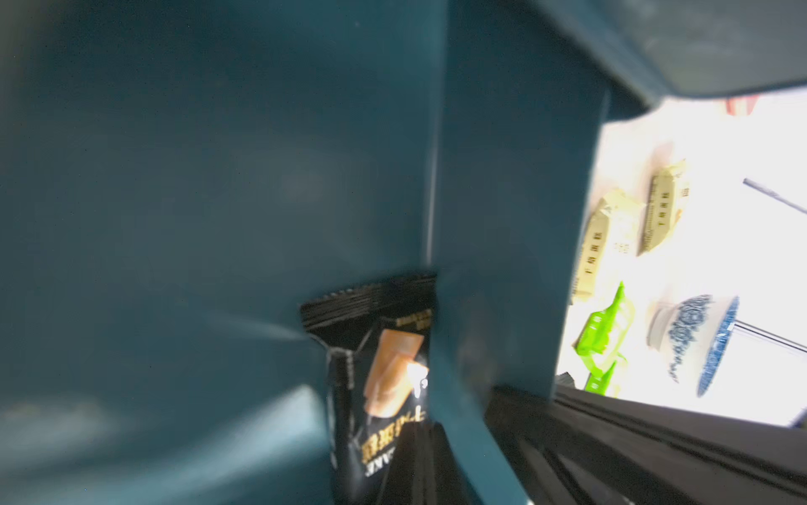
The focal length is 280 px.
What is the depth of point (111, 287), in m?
0.07
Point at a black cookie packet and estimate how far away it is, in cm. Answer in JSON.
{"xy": [371, 323], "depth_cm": 10.5}
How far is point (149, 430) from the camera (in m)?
0.08
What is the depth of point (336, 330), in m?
0.10
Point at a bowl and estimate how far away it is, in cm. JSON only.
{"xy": [690, 328], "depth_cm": 29.8}
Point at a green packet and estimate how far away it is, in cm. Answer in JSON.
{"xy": [603, 333], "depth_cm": 22.5}
